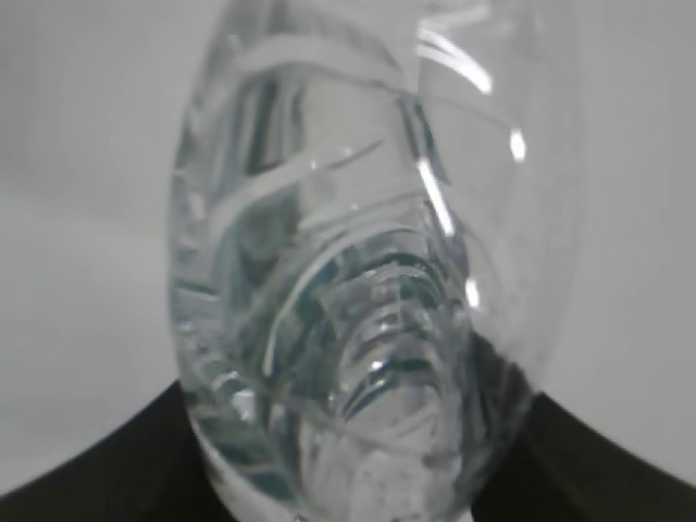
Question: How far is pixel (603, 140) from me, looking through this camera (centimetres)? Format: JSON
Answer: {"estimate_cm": 35.5}

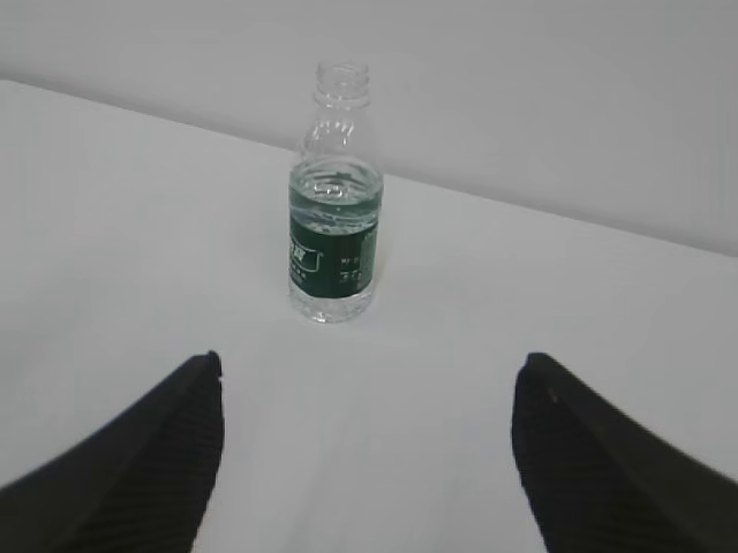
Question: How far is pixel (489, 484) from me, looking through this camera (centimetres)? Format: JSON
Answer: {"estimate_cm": 30.9}

